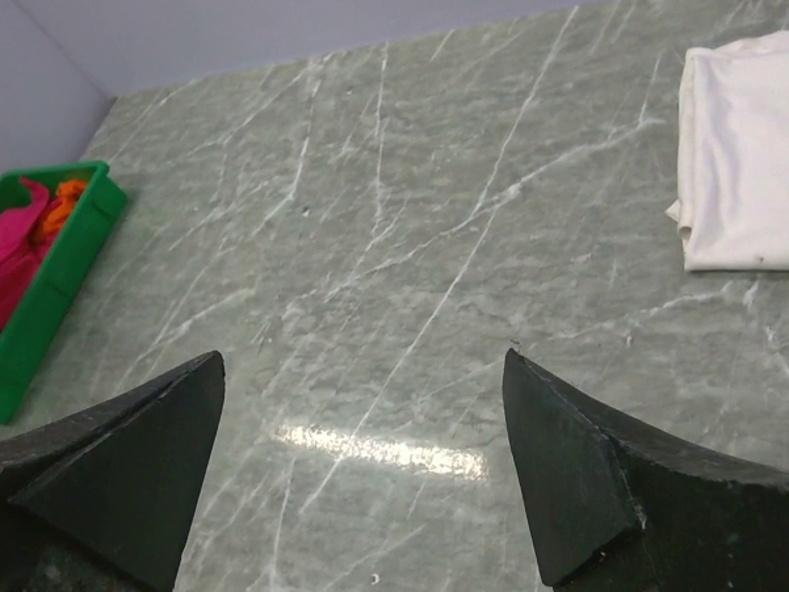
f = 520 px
Query: How far forward of the tool tip is the cloth at 729,210, along the tool axis?
Result: I'd say 9.0 inches.
Query: sideways offset the cloth at 729,210 vs gripper
Result: Probably 10.8 inches to the right.
